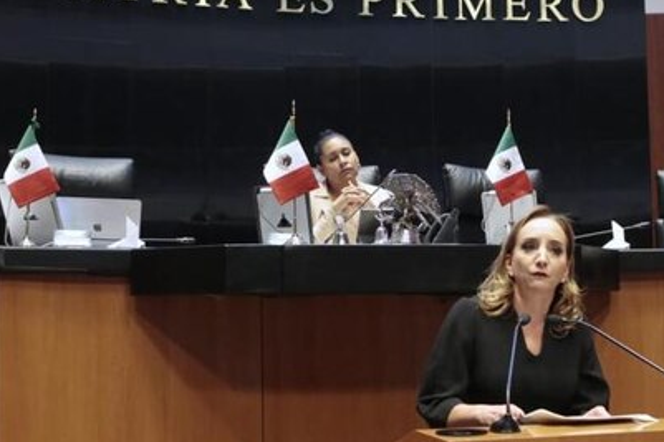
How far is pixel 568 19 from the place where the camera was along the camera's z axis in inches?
287

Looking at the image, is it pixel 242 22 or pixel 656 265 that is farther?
pixel 242 22

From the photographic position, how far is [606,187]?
7.10m

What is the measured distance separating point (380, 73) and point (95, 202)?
3.29 metres

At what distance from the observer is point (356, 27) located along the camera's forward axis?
7123 millimetres

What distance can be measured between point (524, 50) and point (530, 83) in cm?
22

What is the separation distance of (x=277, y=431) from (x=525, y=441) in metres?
1.32

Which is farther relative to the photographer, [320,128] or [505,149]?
[320,128]

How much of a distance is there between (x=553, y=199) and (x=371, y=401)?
12.8 feet

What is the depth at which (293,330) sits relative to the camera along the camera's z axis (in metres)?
3.39

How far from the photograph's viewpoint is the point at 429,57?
7185 millimetres

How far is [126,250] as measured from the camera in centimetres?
328

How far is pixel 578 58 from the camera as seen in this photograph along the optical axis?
7.27m

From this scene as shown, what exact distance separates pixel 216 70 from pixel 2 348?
3.91 meters

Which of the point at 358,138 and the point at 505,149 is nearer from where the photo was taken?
the point at 505,149

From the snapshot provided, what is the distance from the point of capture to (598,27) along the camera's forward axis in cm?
730

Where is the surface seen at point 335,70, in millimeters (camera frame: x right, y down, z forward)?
(24, -937, 7081)

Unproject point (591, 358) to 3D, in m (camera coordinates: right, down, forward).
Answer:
(0.68, 0.36, 2.90)

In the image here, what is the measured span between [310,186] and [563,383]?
124 centimetres

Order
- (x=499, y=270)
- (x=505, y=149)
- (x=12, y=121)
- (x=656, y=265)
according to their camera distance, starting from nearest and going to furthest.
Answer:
(x=499, y=270) → (x=656, y=265) → (x=505, y=149) → (x=12, y=121)

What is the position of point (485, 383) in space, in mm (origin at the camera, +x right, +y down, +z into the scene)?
(386, 407, 2794)

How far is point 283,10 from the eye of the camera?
7021 mm

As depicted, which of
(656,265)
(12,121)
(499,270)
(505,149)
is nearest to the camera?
(499,270)
